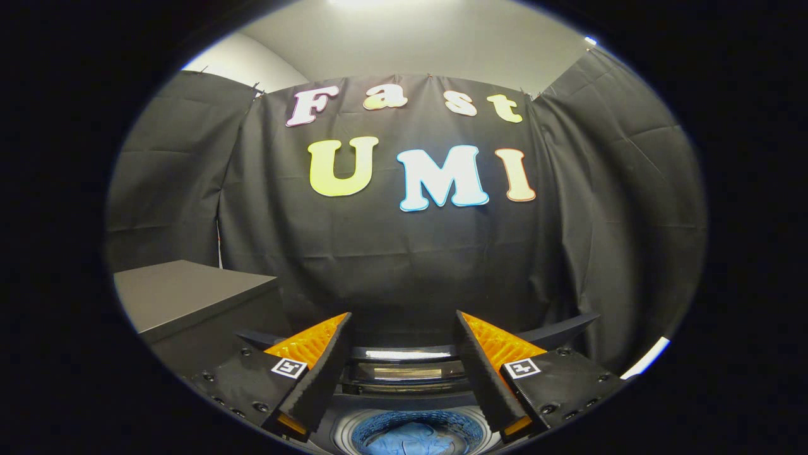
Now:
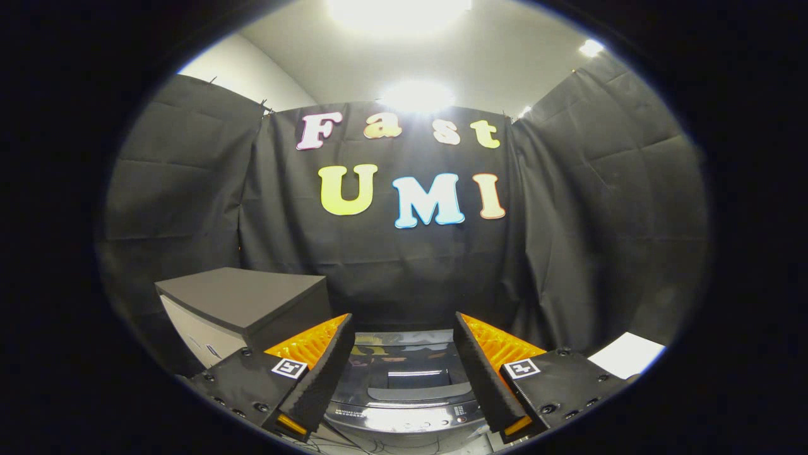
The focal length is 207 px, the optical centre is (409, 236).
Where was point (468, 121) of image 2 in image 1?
[484, 94]
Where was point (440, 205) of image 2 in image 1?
[458, 183]
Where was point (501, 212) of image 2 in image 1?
[531, 194]
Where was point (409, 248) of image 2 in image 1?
[418, 237]
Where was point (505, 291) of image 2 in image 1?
[534, 292]
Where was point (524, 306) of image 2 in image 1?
[555, 308]
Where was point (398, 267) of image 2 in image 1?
[404, 262]
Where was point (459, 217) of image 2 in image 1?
[482, 198]
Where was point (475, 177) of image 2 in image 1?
[497, 152]
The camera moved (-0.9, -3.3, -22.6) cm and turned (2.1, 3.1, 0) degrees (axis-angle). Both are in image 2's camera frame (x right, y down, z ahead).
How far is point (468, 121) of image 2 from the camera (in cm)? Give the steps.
Same point in image 1: (484, 94)
Lens distortion: too large to triangulate
Estimated depth ≈ 115.6 cm
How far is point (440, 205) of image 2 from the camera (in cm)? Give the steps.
Same point in image 1: (458, 183)
Lens distortion: too large to triangulate
Estimated depth ≈ 103.5 cm
